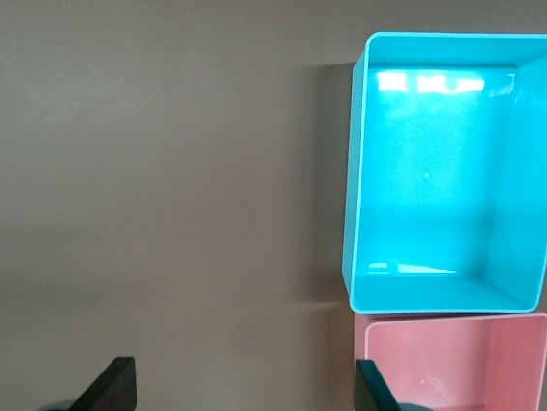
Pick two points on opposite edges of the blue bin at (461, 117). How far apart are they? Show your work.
Actual size ~ 31.9 cm
Opposite edges: (453, 310), (468, 34)
Apparent size = sqrt((468 - 453)**2 + (310 - 34)**2) = 276 px
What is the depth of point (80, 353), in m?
0.568
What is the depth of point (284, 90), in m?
0.483
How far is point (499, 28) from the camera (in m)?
0.471
